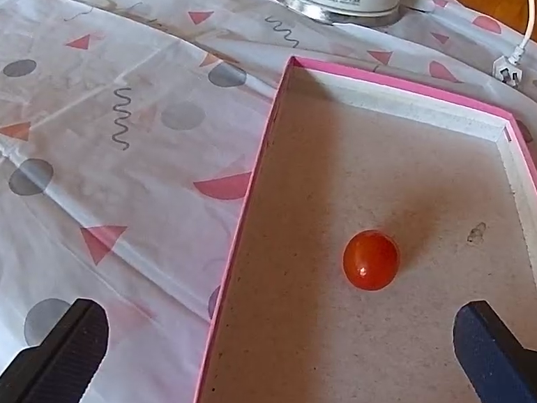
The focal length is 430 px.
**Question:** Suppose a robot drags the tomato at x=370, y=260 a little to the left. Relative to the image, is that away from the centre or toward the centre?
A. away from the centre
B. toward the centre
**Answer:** B.

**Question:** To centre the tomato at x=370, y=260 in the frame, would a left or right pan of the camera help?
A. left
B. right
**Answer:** B.

